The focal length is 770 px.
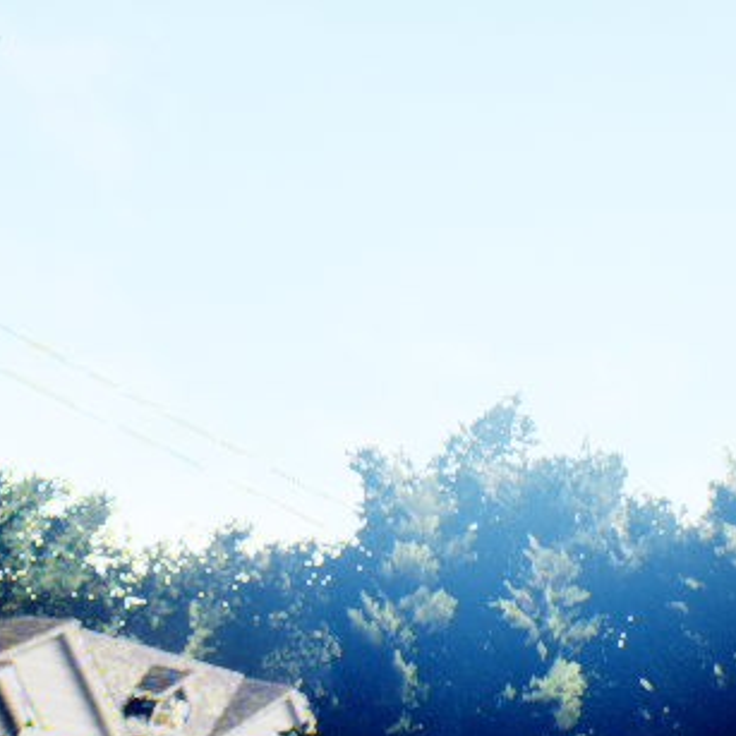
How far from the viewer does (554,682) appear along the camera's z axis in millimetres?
14005

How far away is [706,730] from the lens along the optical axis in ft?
39.6

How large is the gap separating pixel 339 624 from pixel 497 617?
13.7 ft

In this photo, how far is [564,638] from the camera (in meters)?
15.2

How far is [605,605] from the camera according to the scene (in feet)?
60.5

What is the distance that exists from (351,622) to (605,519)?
768 cm

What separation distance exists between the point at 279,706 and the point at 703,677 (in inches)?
1715

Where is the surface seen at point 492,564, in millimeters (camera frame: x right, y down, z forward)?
(3696, 5414, 21434)

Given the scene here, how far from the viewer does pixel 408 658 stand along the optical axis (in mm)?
17814

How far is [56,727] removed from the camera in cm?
4256

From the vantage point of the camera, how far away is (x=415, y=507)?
769 inches

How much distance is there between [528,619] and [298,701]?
40.5m

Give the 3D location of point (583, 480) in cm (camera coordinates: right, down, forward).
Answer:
(600, 305, 2023)

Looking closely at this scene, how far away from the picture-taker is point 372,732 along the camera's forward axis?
17267 mm

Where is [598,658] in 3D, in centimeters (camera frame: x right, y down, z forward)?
(691, 842, 2213)

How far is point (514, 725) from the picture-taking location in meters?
14.4
